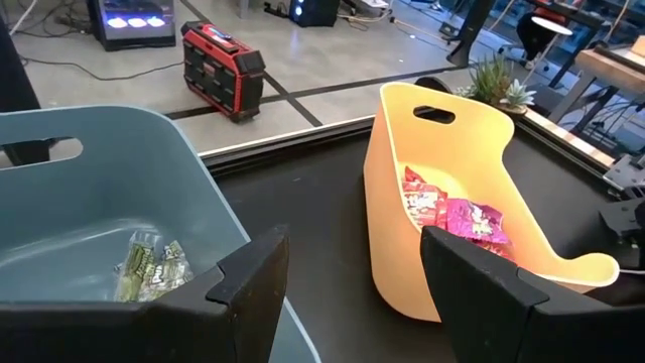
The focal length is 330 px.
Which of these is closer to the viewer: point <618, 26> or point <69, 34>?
Point <69, 34>.
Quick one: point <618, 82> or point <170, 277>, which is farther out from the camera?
Point <618, 82>.
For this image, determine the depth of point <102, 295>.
0.25 m.
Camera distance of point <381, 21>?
4.02 m.
